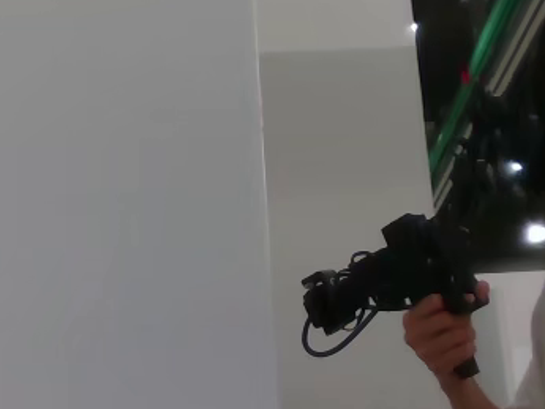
Point (332, 363) lies at roughly 1.89 metres from the camera.
The distance from the camera to point (376, 38) is 2.11 metres.
Point (196, 261) is at a depth of 0.82 metres.
The camera sees point (390, 330) at a depth of 1.91 metres.
Depth-wise, of point (403, 349) and point (124, 174), the nearer is point (124, 174).
The depth of point (179, 373) is 0.79 metres.
